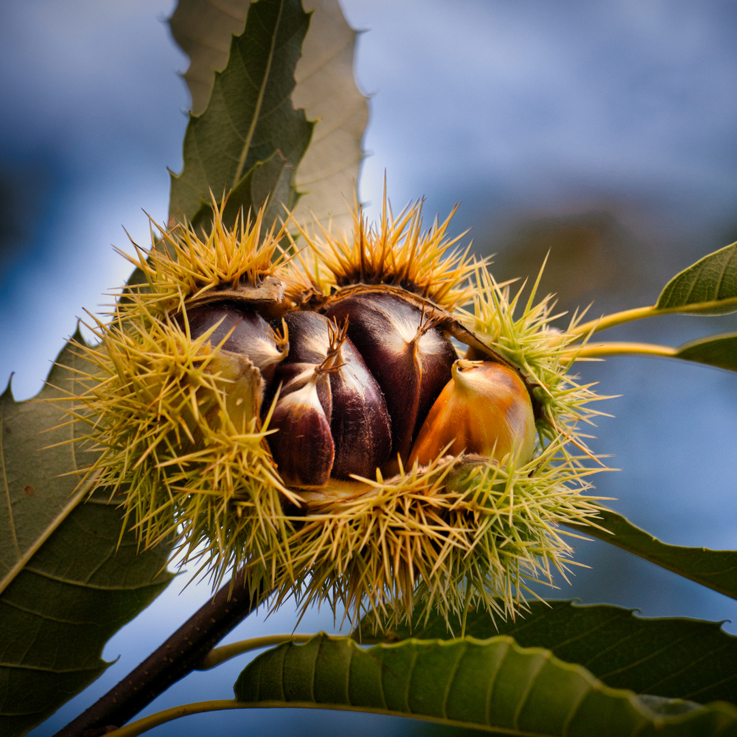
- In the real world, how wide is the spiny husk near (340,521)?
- 8.4cm
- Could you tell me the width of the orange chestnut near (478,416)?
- 2.1cm
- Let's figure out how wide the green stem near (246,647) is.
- 0.2cm
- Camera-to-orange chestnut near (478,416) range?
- 11.4cm
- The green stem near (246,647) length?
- 2.4cm
